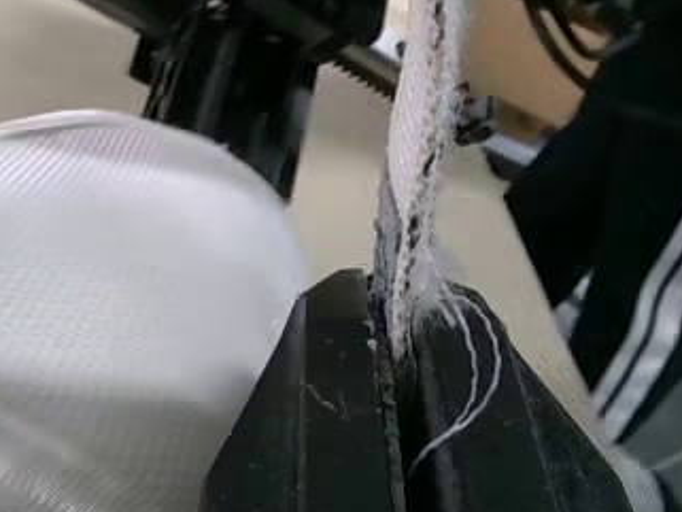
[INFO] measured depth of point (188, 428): 8 cm
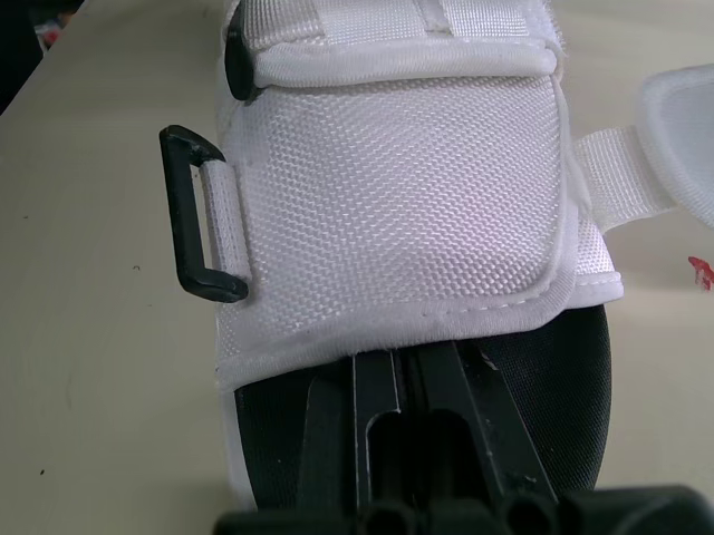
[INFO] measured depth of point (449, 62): 9 cm
